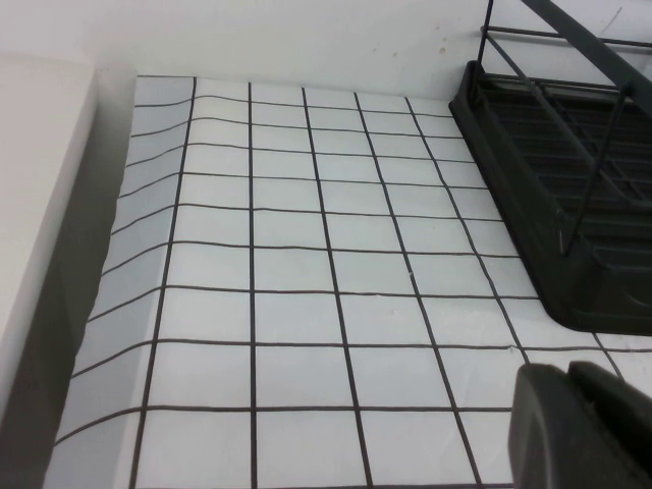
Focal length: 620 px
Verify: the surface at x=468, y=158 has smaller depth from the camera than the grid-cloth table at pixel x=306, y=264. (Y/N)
N.
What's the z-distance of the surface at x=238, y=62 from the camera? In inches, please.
That's 21.2in.
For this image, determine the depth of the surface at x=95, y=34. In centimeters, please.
I'd estimate 51.2cm.
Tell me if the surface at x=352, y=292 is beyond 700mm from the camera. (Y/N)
N.
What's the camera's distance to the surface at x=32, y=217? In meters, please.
0.364m or so.
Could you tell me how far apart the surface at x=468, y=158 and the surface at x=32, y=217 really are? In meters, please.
roughly 0.321m
